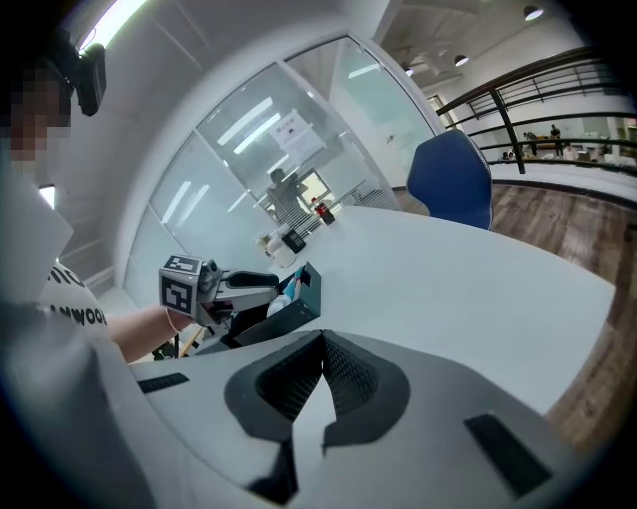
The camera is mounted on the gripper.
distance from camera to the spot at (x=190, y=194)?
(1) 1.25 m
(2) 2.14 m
1
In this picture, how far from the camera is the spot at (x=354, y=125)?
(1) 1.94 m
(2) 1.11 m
1
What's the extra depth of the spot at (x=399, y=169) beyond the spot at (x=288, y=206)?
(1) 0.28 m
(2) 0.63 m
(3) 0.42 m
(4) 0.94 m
2
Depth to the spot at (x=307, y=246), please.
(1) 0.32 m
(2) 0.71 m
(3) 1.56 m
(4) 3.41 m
2
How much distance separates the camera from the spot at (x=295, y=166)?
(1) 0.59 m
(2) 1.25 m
2
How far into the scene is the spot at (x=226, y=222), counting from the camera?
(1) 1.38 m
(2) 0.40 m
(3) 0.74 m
1
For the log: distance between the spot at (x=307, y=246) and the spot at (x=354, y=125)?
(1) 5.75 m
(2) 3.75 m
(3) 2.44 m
3
